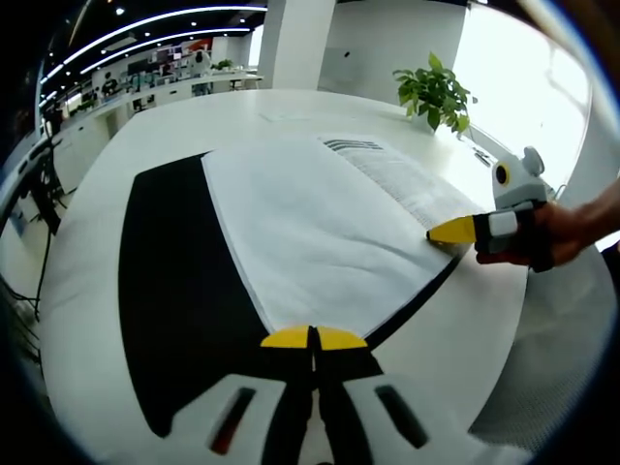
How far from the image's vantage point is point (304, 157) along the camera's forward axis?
10.68 inches

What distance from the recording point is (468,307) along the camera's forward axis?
0.146 m

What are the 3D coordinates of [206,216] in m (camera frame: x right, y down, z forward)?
(-0.100, -0.015, 0.176)

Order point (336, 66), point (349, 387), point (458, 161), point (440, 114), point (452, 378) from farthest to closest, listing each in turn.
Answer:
point (336, 66)
point (440, 114)
point (458, 161)
point (452, 378)
point (349, 387)

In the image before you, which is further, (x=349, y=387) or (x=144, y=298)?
(x=144, y=298)

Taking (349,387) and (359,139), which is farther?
(359,139)

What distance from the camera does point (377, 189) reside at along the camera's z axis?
239 millimetres

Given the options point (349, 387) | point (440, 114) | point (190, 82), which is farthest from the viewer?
point (190, 82)

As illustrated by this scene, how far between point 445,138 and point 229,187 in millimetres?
992

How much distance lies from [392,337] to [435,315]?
0.049 meters

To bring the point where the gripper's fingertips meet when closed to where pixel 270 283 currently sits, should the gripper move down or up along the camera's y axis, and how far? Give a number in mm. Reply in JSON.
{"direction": "up", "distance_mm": 23}

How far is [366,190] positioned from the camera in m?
0.233

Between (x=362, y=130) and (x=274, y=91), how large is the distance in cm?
58.4

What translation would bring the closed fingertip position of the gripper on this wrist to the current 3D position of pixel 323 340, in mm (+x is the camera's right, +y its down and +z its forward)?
(2, -8, -29)

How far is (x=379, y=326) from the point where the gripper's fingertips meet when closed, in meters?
0.046

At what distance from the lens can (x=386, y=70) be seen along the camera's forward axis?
1987 millimetres

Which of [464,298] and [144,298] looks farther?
[464,298]

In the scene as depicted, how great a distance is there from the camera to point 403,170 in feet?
0.983

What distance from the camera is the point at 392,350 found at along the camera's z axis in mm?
118

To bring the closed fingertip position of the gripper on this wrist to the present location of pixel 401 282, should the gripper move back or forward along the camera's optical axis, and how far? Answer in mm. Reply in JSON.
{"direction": "forward", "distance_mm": 35}

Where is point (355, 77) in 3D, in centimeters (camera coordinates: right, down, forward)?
(65.2, -236.7, 239.7)

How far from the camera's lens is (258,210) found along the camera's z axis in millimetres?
188

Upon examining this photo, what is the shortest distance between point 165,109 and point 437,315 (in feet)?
3.010

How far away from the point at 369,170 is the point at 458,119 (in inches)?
32.38

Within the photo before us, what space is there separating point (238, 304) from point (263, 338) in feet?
0.095

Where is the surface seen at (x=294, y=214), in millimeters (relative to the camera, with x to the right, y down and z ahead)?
(-16, -17, 190)

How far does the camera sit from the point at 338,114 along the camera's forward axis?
53.8 cm
